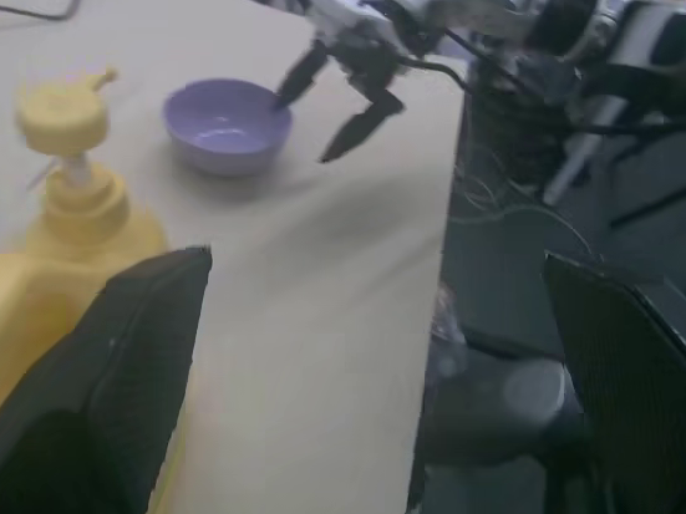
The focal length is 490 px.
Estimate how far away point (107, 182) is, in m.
0.22
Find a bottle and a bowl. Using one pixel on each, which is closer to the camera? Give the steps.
Bottle: pixel (14, 301), depth ≈ 16.9 cm
Bowl: pixel (227, 131), depth ≈ 49.6 cm
Comparison: 16.9 < 49.6
Closer to the camera: bottle
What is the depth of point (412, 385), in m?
0.35
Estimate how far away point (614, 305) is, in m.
0.07
